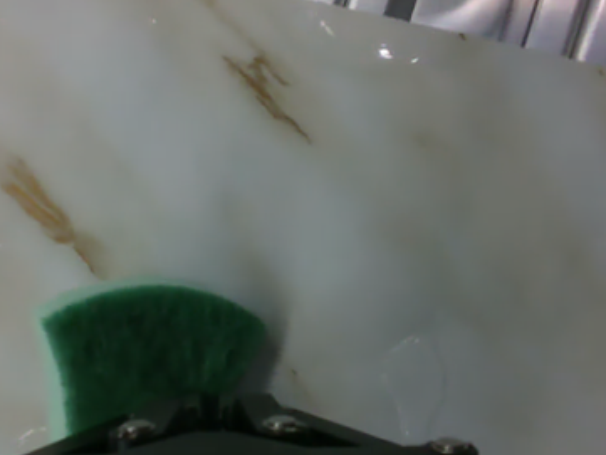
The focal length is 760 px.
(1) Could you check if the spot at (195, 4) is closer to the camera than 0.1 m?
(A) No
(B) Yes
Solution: A
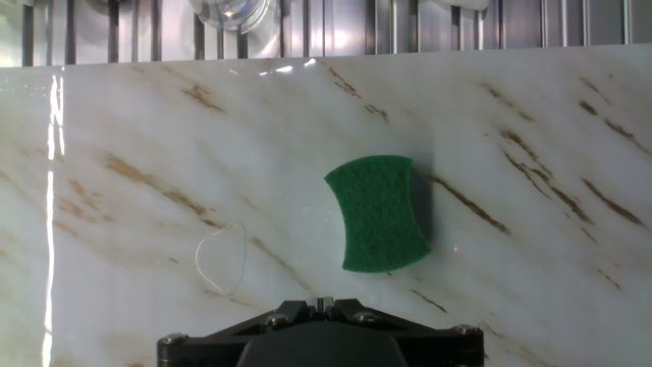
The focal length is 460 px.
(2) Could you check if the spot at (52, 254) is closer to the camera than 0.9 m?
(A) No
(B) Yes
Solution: B
